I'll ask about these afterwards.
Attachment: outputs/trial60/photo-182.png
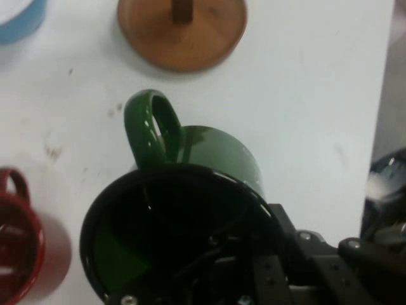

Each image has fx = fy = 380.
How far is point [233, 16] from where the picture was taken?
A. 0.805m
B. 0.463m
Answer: B.
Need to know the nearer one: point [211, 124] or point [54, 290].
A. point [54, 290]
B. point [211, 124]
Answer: A.
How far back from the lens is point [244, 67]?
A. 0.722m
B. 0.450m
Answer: B.
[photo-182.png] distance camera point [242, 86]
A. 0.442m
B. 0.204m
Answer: A.
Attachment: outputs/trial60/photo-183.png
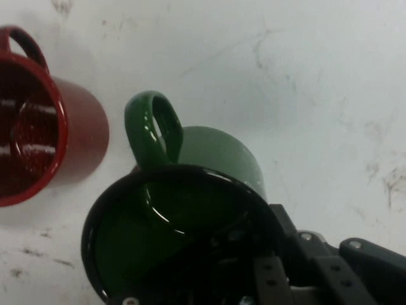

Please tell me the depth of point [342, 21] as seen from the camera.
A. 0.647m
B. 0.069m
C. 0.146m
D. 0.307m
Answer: D.
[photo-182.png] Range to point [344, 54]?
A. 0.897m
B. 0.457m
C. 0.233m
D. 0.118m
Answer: B.
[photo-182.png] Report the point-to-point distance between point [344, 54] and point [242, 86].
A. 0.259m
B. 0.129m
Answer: B.
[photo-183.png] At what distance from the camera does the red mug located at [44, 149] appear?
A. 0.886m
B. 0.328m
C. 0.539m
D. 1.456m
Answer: B.
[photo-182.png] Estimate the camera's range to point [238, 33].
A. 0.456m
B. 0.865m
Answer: A.
